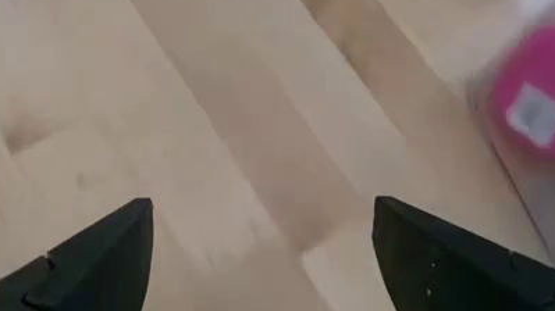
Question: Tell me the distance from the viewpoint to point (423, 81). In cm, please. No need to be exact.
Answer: About 28 centimetres from the camera.

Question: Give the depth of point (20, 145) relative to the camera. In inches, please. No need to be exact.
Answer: It's roughly 8 inches from the lens.

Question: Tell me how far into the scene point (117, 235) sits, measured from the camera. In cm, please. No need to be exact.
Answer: Roughly 8 centimetres.

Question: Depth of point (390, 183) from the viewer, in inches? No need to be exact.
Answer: It's about 10 inches away.

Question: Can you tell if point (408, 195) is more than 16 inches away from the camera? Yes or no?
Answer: No.

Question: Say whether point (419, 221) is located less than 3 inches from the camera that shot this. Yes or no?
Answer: No.

